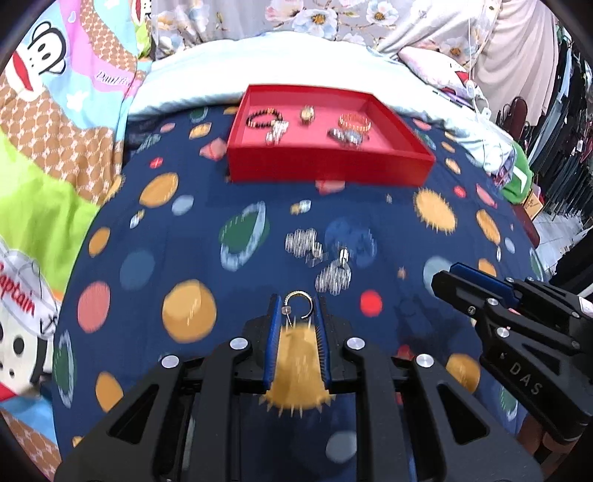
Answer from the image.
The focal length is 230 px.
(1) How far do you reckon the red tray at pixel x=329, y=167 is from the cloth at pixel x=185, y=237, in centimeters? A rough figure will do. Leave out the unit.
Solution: 16
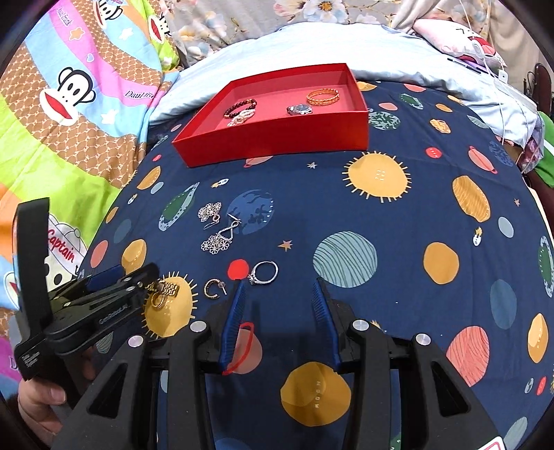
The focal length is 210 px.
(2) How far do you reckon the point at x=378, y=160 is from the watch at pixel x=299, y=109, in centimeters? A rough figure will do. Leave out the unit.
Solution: 13
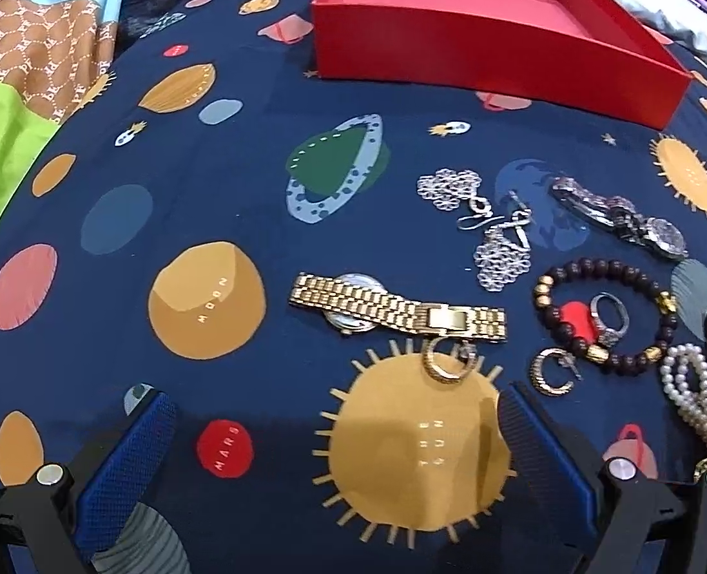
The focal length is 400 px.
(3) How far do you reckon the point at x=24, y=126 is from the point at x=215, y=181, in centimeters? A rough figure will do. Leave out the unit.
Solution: 23
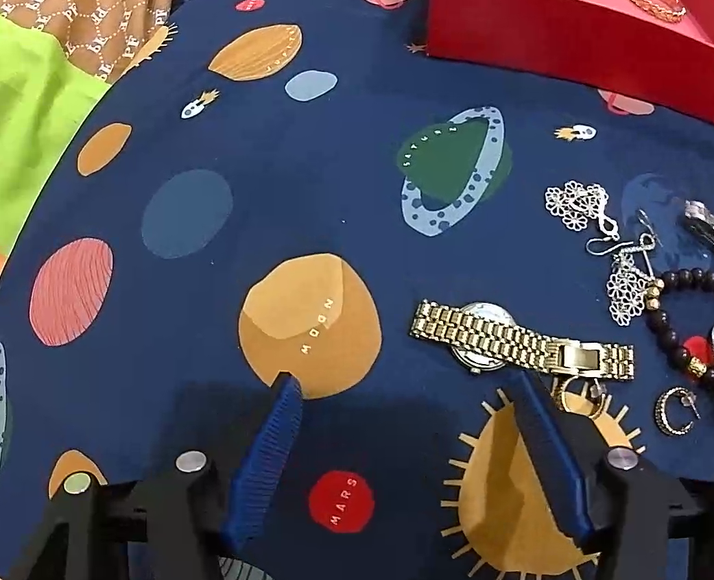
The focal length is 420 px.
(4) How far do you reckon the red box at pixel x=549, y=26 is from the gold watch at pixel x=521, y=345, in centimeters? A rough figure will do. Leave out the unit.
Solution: 14
